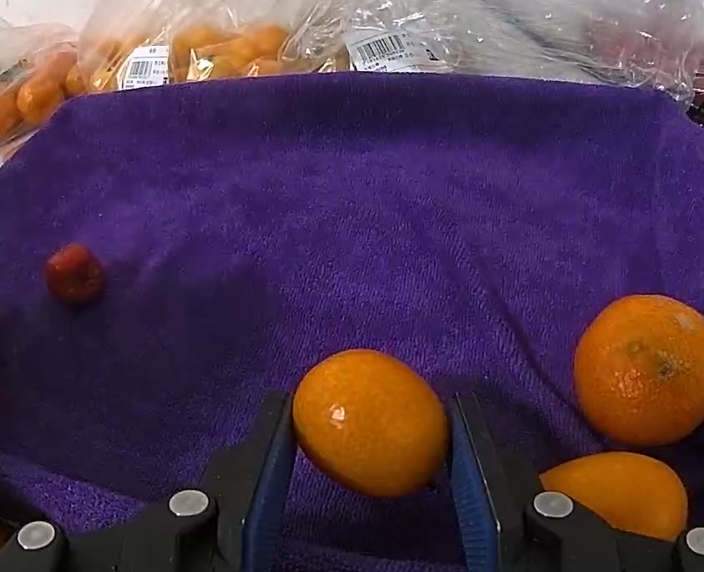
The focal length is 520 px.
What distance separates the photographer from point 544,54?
0.224 meters

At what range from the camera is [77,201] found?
23.2 centimetres

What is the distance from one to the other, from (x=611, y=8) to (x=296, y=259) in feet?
0.606

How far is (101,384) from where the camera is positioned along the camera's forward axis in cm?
16.2

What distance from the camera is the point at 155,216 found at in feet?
0.730

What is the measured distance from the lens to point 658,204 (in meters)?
0.177

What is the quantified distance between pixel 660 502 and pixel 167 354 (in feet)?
0.506

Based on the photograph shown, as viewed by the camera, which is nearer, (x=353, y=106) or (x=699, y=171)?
(x=699, y=171)

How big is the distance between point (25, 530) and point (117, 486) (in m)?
0.075

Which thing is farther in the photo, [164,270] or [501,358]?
[164,270]

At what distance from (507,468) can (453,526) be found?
0.042 m

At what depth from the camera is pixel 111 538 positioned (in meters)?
0.072

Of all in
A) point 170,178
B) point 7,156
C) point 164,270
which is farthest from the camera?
point 7,156

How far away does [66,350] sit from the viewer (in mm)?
173

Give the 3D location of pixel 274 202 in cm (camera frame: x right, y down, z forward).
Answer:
(-3.4, -3.6, 21.9)

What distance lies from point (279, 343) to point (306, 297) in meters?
0.021

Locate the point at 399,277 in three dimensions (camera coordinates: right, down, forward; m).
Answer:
(0.017, -0.003, 0.181)

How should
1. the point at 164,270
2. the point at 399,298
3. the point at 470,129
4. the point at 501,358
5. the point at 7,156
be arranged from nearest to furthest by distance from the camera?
the point at 501,358 < the point at 399,298 < the point at 164,270 < the point at 470,129 < the point at 7,156

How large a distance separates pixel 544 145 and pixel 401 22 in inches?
3.73

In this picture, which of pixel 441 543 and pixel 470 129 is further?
pixel 470 129

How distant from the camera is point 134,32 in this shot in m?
0.301

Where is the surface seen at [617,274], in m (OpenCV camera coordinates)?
(0.095, -0.004, 0.168)

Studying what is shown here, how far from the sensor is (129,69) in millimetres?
303
